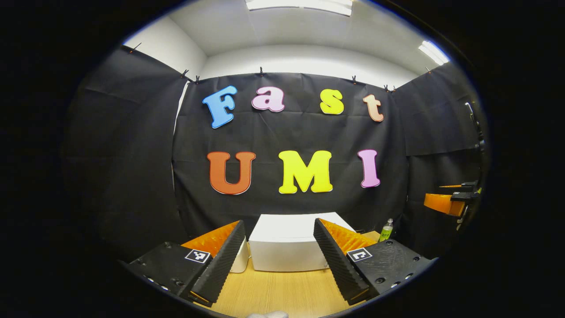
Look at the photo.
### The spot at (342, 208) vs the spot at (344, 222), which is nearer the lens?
The spot at (344, 222) is in front.

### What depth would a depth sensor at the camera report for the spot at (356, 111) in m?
I'd say 0.906 meters.

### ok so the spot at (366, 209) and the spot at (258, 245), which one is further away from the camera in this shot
My answer is the spot at (366, 209).

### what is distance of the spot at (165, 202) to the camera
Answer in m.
It's about 0.603 meters away.

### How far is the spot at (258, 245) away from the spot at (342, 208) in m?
0.637 meters

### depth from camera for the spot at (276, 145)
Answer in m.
Approximately 0.842 meters.

